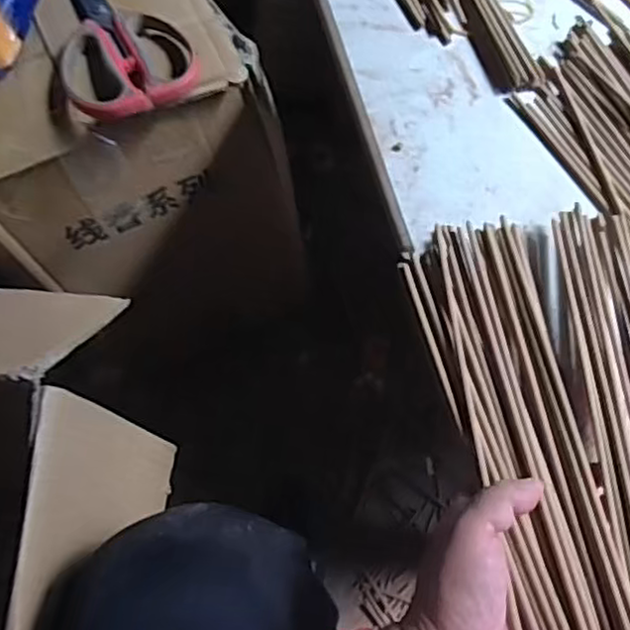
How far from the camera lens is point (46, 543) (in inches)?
16.45

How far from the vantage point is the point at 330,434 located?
32.52 inches

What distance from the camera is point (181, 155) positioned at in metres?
0.619

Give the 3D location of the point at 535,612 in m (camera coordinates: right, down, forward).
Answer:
(0.110, 0.148, 0.308)

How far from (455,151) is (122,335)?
0.564 metres

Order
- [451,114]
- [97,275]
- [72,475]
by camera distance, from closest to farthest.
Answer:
[72,475] → [451,114] → [97,275]

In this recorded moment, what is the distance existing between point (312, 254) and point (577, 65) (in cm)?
49.6

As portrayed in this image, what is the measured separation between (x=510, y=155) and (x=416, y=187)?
0.071 meters

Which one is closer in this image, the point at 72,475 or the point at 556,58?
the point at 72,475

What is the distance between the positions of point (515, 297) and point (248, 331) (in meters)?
0.513

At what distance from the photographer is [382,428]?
0.845 m

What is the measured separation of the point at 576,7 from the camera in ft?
1.707

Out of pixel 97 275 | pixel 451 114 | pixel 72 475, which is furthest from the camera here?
pixel 97 275

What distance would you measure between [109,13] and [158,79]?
0.250 feet

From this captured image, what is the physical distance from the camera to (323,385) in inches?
33.89

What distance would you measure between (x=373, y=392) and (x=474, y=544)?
565 mm

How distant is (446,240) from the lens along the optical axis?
429mm

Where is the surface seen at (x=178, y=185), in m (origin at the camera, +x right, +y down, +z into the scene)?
(-0.114, -0.111, 0.646)

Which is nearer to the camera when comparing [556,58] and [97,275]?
[556,58]

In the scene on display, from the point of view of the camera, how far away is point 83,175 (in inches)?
22.99

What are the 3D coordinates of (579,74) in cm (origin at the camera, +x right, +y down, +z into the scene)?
(19.7, -17.3, 48.9)

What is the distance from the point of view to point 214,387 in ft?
2.902
